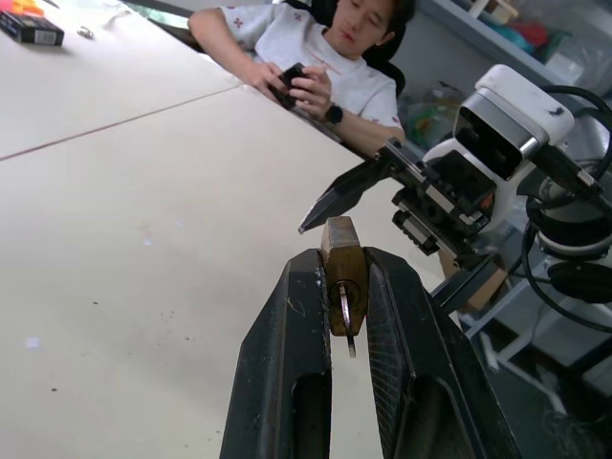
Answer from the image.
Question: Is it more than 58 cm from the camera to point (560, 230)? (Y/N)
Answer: N.

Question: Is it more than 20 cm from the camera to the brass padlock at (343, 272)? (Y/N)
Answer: N.

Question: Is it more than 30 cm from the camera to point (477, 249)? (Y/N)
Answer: N.

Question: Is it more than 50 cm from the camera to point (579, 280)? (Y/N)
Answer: N.

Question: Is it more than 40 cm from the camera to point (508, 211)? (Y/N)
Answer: N.

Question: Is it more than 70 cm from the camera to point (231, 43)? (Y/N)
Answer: Y.

